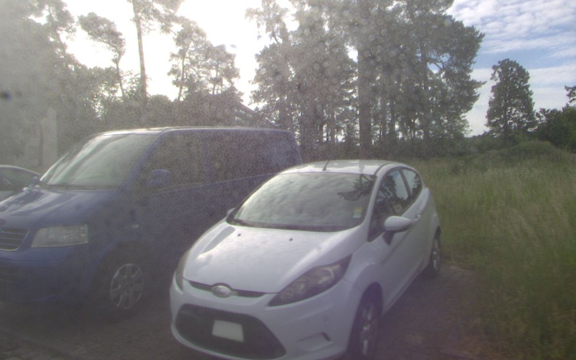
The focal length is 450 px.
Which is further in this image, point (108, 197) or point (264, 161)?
point (264, 161)

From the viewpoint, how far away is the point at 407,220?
443cm

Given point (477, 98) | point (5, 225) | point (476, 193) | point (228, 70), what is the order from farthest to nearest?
point (228, 70) > point (477, 98) > point (476, 193) > point (5, 225)

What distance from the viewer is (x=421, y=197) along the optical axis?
5197mm

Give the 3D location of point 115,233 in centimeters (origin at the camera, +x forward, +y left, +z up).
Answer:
(437, 167, -49)

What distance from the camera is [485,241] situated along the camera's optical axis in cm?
660

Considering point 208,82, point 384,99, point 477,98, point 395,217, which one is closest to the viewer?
point 395,217

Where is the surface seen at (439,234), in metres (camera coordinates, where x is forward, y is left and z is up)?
(5.69, -1.89, -0.65)

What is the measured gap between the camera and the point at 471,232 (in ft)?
21.9

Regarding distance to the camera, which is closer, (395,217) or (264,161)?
(395,217)

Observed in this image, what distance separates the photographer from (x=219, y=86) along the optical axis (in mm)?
61394

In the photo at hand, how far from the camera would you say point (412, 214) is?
15.2 ft

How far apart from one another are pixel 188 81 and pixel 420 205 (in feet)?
209

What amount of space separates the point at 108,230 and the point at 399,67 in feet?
143

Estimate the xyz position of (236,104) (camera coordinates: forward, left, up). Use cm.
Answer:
(6184, 703, 1012)

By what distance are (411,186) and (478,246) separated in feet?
6.84

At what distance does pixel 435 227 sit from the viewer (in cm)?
534

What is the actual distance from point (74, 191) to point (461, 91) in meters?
44.6

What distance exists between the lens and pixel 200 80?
6429 cm

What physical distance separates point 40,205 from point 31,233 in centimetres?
30

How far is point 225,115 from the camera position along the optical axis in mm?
59959

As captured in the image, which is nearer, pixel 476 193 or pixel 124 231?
pixel 124 231

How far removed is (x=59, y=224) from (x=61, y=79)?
2638 inches
